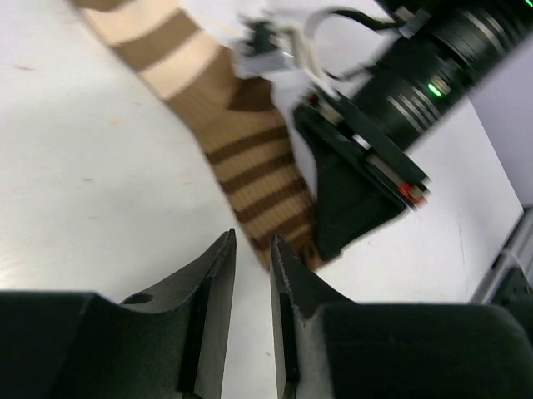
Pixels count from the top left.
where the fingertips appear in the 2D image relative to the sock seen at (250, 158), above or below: Below.
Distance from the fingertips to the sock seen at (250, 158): 120 millimeters.
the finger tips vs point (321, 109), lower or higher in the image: Lower.
